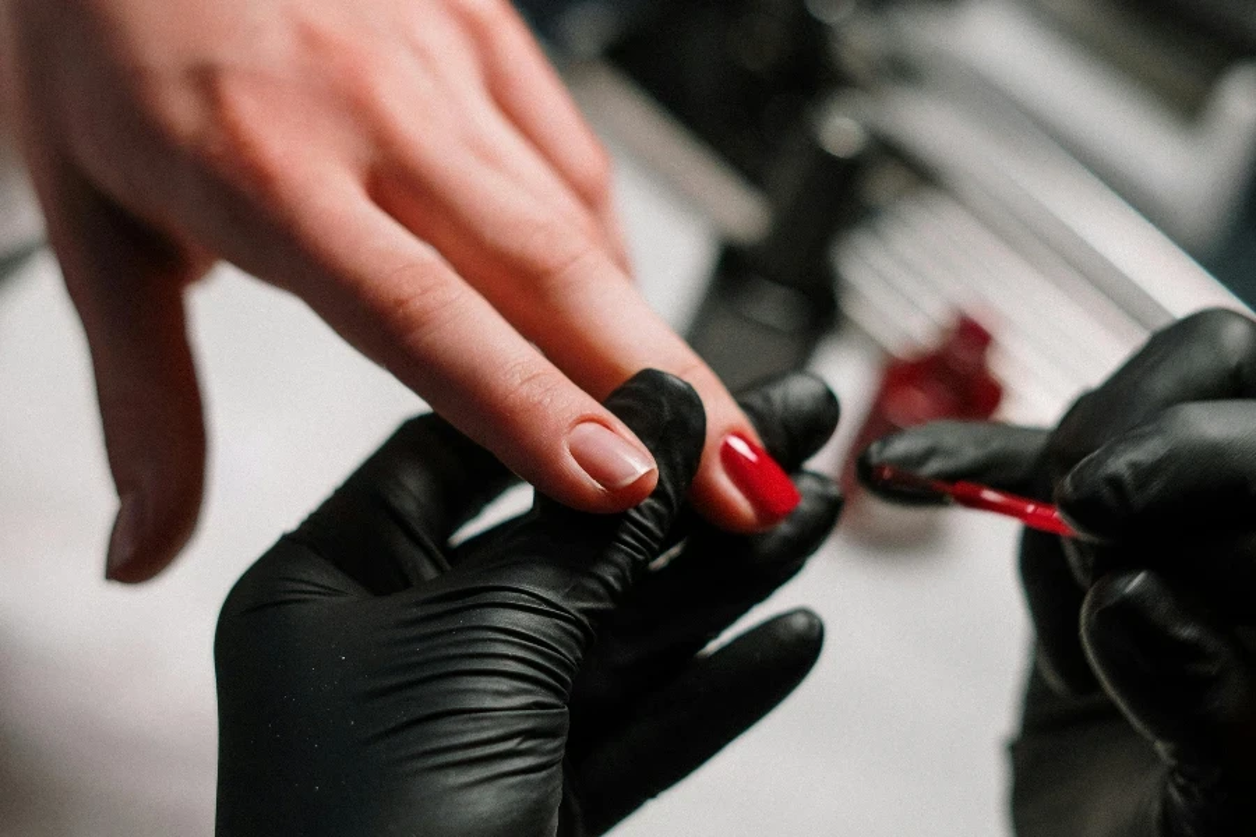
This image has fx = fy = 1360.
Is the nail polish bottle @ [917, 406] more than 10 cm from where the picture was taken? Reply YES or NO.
YES.

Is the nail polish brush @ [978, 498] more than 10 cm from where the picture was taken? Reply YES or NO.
YES.

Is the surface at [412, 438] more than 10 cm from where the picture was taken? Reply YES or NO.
YES.

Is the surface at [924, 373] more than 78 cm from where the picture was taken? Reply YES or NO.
NO.

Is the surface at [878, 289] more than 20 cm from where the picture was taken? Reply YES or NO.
YES.

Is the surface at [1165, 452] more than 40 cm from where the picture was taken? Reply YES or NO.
NO.

